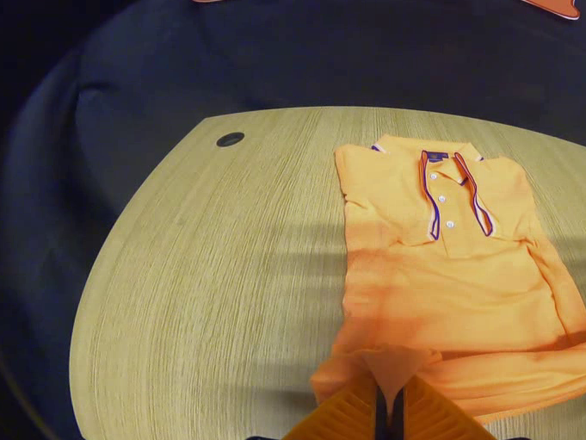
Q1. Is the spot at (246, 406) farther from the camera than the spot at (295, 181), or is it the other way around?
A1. The spot at (295, 181).

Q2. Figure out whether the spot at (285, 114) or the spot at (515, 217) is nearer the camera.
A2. The spot at (515, 217).

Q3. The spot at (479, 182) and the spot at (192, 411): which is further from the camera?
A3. The spot at (479, 182).

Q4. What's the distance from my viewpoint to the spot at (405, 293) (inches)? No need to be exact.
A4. 9 inches.

